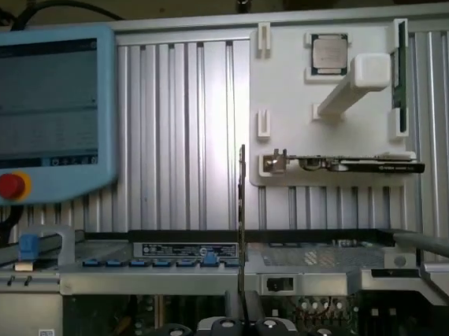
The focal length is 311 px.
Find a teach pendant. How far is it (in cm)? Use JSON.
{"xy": [30, 109], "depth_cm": 40.0}
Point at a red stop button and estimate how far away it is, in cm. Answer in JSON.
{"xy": [11, 186], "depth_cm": 37.1}
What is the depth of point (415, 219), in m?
0.40
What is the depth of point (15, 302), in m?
0.25
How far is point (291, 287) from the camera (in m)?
0.23
